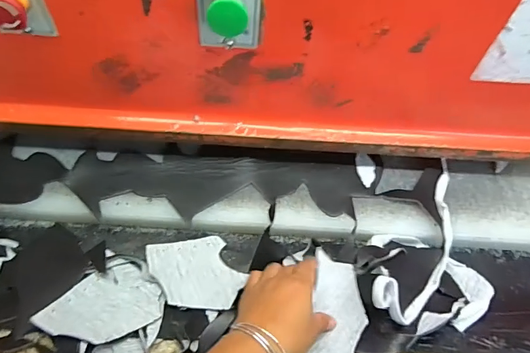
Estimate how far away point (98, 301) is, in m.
0.458
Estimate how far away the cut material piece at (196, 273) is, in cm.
50.1
